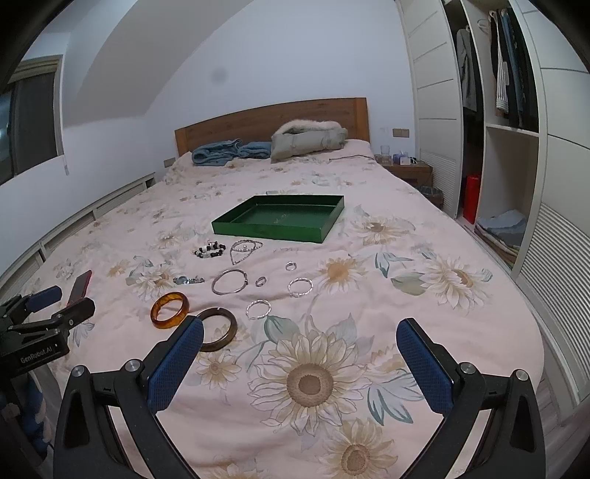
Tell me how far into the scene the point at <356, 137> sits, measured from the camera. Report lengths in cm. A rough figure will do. 179 cm
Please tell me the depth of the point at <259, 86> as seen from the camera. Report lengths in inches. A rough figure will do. 65 in
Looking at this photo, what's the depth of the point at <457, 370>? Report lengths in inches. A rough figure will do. 2 in
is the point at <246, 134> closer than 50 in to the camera nope
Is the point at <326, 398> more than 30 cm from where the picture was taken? nope
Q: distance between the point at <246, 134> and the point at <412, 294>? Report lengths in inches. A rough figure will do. 80 in
